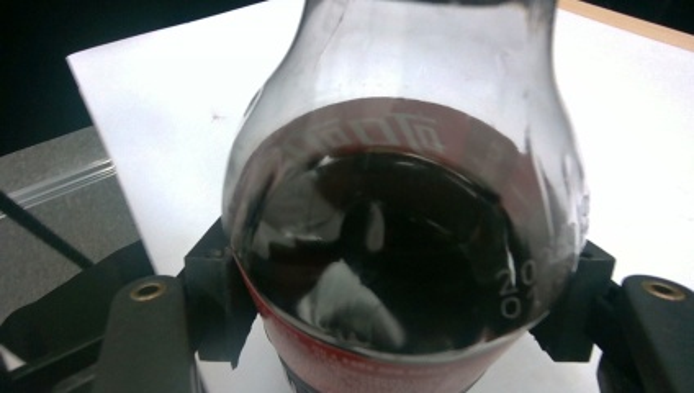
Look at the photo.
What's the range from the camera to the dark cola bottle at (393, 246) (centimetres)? 6.3 centimetres
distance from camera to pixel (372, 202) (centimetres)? 6.4 centimetres
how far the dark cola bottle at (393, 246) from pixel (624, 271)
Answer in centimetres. 20.4 centimetres
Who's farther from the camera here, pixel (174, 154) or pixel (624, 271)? pixel (174, 154)
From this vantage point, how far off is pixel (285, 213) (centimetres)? 6.4 centimetres
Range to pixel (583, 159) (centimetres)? 25.9 centimetres
